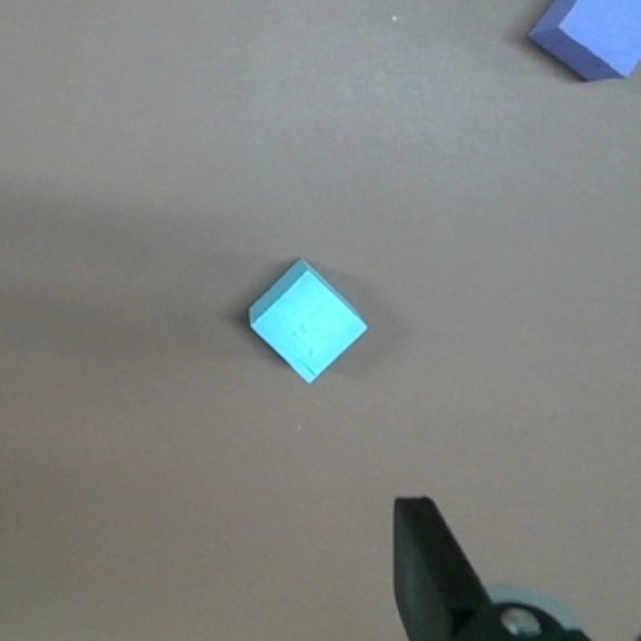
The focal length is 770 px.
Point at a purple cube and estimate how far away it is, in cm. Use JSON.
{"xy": [606, 16], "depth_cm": 51.1}
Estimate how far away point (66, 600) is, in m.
0.64
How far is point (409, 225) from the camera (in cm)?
59.3
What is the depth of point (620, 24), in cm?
51.2
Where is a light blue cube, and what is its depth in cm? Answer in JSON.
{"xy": [308, 320], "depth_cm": 54.9}
